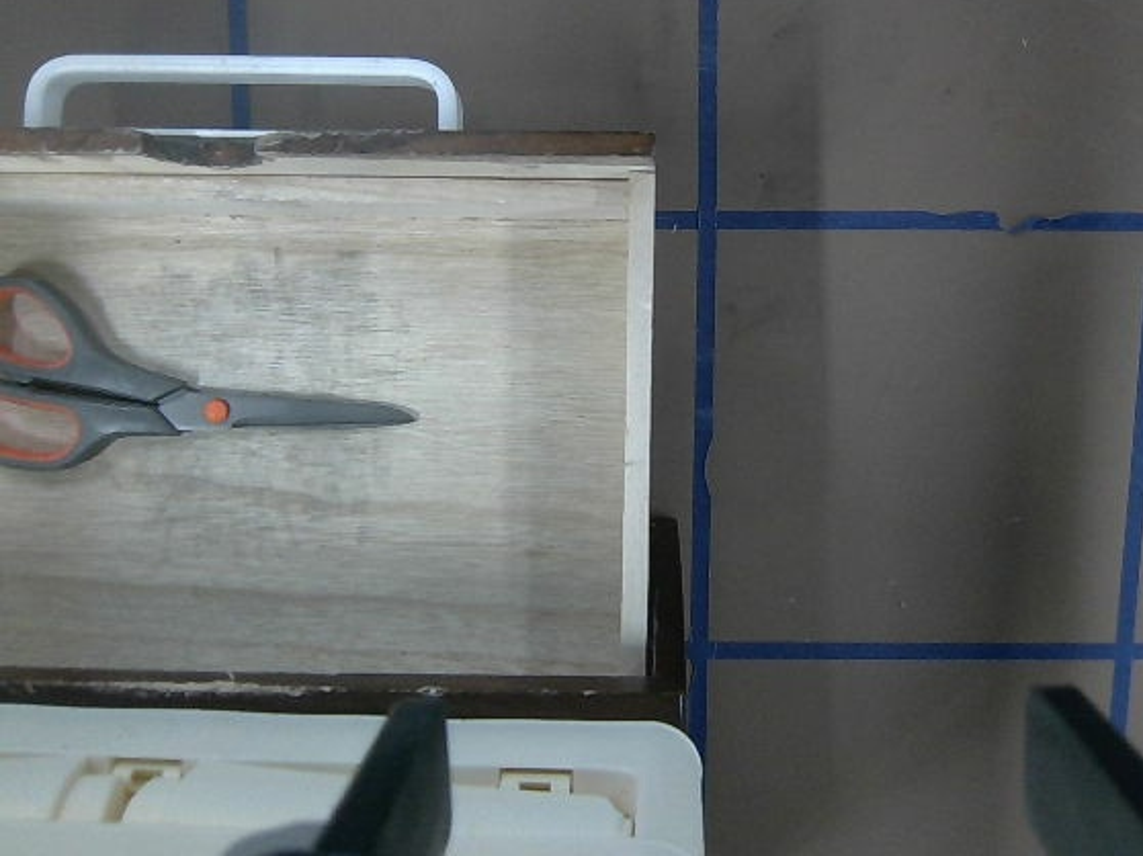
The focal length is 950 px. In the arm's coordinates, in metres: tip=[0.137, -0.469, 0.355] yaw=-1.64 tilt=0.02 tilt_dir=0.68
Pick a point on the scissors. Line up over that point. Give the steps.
Scissors: at (70, 396)
Spot straight below the gripper: (695, 422)
Offset right in the image ≈ -0.260 m
Offset up in the image ≈ 0.033 m
Image right, in the arm's axes = (cos(yaw), sin(yaw)) = (cos(-1.64), sin(-1.64)) = (-0.069, -0.998)
Image up, in the arm's axes = (-sin(yaw), cos(yaw)) = (0.998, -0.069)
Move = offset right * image right + offset up * image up = -0.260 * (-0.069, -0.998) + 0.033 * (0.998, -0.069) = (0.051, 0.257) m
New position = tip + move = (0.137, -0.469) + (0.051, 0.257) = (0.188, -0.212) m
Length of the move = sqrt(0.051^2 + 0.257^2) = 0.262 m
Lined up before the move (within 0.02 m)? 0.262 >= 0.02, so no
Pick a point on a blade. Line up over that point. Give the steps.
Blade: at (197, 410)
Spot straight below the gripper: (695, 422)
Offset right in the image ≈ -0.209 m
Offset up in the image ≈ 0.026 m
Image right, in the arm's axes = (cos(yaw), sin(yaw)) = (cos(-1.64), sin(-1.64)) = (-0.069, -0.998)
Image up, in the arm's axes = (-sin(yaw), cos(yaw)) = (0.998, -0.069)
Move = offset right * image right + offset up * image up = -0.209 * (-0.069, -0.998) + 0.026 * (0.998, -0.069) = (0.040, 0.207) m
New position = tip + move = (0.137, -0.469) + (0.040, 0.207) = (0.177, -0.262) m
Length of the move = sqrt(0.040^2 + 0.207^2) = 0.211 m
Lined up before the move (within 0.02 m)? 0.211 >= 0.02, so no
